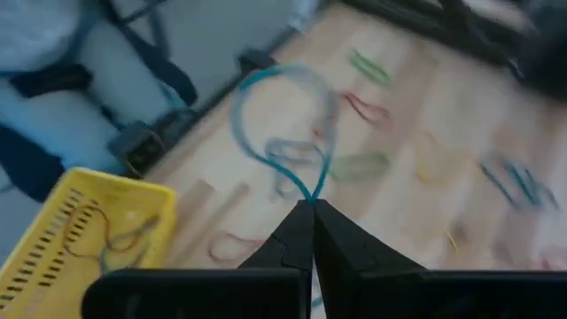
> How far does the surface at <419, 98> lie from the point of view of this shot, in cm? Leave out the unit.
40.4
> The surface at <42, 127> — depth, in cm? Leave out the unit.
60.9
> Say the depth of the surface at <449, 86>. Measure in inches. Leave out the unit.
16.4
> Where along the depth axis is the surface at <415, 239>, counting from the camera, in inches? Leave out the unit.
12.1
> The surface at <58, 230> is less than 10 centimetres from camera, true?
no
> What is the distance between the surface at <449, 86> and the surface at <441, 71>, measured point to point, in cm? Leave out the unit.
3.1
